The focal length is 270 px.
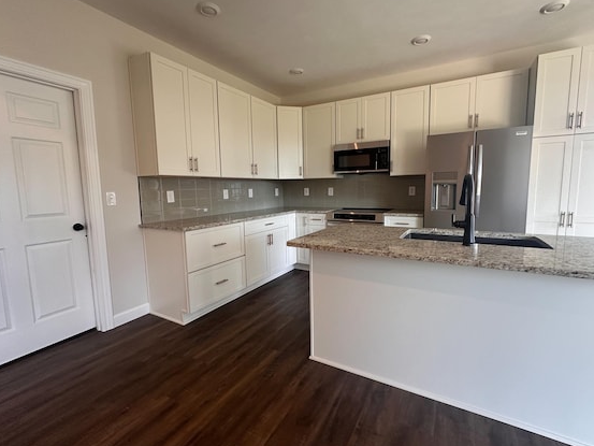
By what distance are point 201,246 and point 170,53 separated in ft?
6.66

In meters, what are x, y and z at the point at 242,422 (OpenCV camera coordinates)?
(-0.29, 1.06, 1.48)

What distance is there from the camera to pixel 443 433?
136 cm

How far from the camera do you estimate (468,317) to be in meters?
1.47

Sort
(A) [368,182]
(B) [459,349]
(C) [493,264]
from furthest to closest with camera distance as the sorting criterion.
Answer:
(A) [368,182] > (B) [459,349] > (C) [493,264]

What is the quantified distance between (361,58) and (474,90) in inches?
51.2

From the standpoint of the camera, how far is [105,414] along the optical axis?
1.57 m

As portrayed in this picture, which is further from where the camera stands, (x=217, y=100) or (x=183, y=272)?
(x=217, y=100)

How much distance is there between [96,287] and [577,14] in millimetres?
4796

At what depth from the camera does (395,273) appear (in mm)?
1638

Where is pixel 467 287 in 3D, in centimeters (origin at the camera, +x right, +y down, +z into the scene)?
(93, 35, 146)

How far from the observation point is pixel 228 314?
276 cm

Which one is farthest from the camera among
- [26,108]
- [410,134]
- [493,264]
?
[410,134]

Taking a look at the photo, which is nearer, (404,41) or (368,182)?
(404,41)

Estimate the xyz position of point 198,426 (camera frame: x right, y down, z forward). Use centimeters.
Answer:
(-52, 107, 147)

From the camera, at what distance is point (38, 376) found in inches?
74.5

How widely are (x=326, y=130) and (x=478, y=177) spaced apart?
2.08 m

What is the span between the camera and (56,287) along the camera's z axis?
2233 mm

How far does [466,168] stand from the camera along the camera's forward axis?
2700mm

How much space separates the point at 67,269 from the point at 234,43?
101 inches

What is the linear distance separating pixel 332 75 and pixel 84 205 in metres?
3.21

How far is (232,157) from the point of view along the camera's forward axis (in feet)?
10.7
